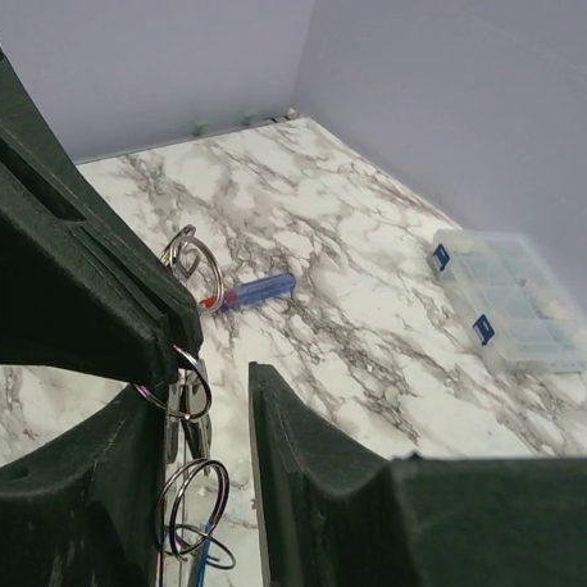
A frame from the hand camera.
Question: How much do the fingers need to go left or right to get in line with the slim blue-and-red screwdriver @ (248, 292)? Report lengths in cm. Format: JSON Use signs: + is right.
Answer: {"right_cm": 2.5}

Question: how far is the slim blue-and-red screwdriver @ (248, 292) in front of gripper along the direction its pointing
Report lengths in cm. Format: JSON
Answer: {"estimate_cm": 29.2}

